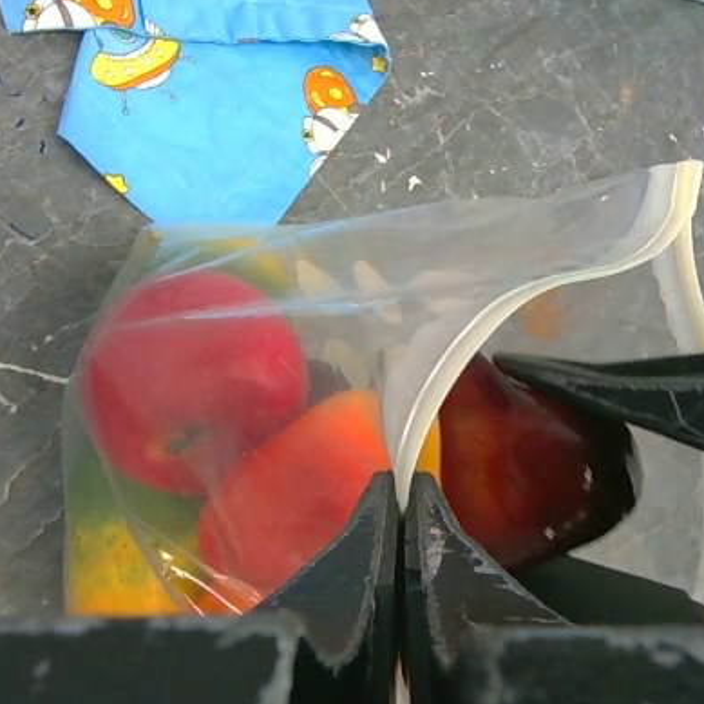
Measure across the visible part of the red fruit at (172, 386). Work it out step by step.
Physical span ≈ 7.9 cm
Edge pixels: (99, 449), (271, 302)
Span in the image = √((271 − 99)² + (449 − 302)²) = 226 px
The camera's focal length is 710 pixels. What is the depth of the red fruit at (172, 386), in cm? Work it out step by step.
Depth = focal length × physical span / span in the image = 710 × 7.9 / 226 = 24.8 cm
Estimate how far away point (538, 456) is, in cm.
16.7
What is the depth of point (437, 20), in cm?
46.1
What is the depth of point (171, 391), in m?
0.237
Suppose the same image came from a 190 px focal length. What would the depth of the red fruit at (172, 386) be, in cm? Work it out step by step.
Depth = focal length × physical span / span in the image = 190 × 7.9 / 226 = 6.6 cm
